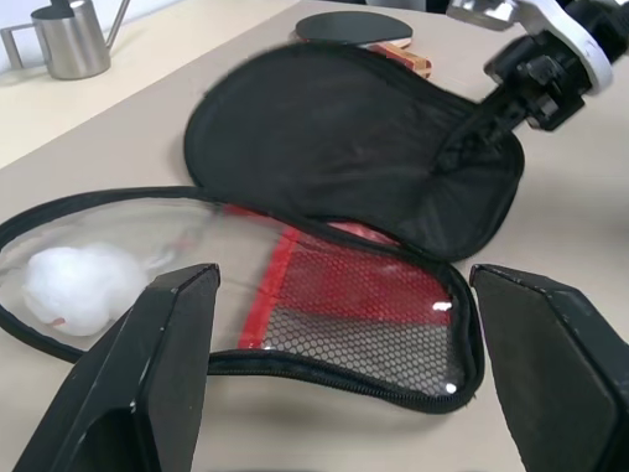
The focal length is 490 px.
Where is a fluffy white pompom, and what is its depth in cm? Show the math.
Position in the image: (79, 289)
Opposite edges: (81, 247), (90, 335)
Size in the image = sqrt((90 - 81)^2 + (335 - 247)^2) = 88 px
Real size: about 4.8 cm
Depth = focal length * real size / size in the image = 490 * 4.8 / 88 = 26.7 cm
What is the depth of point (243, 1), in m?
0.783
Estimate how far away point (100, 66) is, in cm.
57.0
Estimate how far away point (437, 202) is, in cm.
34.6
